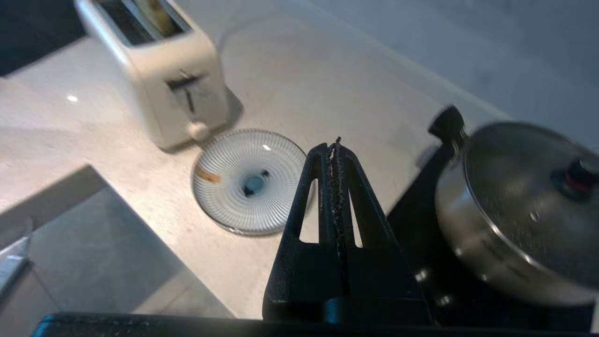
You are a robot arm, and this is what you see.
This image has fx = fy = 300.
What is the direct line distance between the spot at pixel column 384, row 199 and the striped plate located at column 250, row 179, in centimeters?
Roughly 21.4 centimeters.

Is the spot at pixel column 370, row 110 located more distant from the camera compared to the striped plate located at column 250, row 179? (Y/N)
Y

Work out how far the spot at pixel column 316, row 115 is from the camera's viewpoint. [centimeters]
Roughly 57.2 centimeters from the viewpoint.

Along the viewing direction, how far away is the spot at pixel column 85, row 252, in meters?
It's about 1.152 meters away.

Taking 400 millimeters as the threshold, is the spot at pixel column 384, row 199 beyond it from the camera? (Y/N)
Y

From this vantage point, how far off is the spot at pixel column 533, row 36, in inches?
It's about 19.0 inches away.

